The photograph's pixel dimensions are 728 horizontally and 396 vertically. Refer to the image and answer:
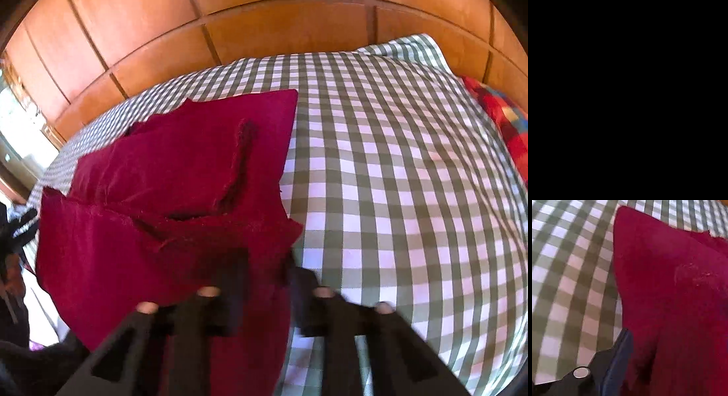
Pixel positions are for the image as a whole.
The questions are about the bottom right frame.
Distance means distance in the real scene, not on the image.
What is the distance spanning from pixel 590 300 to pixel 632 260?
0.054 meters

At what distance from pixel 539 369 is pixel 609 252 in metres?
0.145

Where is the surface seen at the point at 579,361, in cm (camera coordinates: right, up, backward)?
(-4.2, -5.0, -15.7)

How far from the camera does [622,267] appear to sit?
0.197 meters

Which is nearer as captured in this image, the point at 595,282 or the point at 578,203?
the point at 595,282

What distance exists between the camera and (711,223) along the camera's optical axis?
0.370 meters

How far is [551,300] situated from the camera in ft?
0.565

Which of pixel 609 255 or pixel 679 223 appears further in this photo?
pixel 679 223

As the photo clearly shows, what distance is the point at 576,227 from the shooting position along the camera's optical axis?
226mm

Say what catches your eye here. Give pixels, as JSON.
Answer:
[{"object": "dark red garment", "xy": [699, 276]}]

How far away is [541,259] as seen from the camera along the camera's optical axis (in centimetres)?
18.7

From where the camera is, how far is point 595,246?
225 millimetres

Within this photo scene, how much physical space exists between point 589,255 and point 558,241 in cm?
3.8

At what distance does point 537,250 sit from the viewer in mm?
190

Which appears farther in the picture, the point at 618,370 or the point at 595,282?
the point at 595,282

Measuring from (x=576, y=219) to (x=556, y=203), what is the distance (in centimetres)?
3.7

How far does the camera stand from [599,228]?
242 millimetres

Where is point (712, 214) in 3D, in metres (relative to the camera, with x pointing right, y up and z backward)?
(0.171, 0.180, -0.393)
